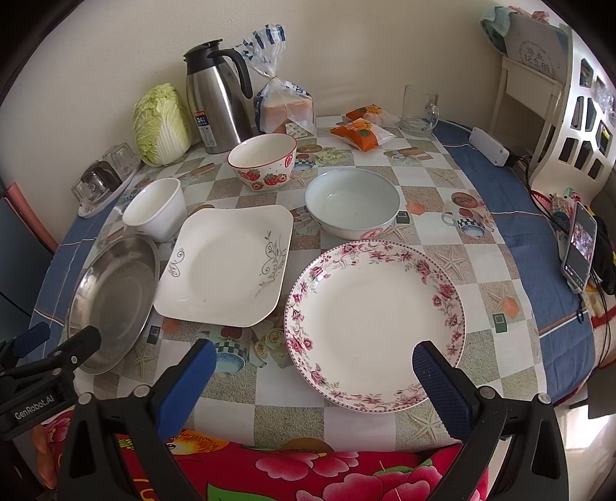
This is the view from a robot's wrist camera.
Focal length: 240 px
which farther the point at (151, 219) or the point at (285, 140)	the point at (285, 140)
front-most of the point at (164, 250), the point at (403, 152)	the point at (164, 250)
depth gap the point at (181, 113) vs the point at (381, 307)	0.166 meters
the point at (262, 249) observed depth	0.296 meters
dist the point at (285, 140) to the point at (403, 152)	0.235 meters
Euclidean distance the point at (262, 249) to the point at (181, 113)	0.441 meters
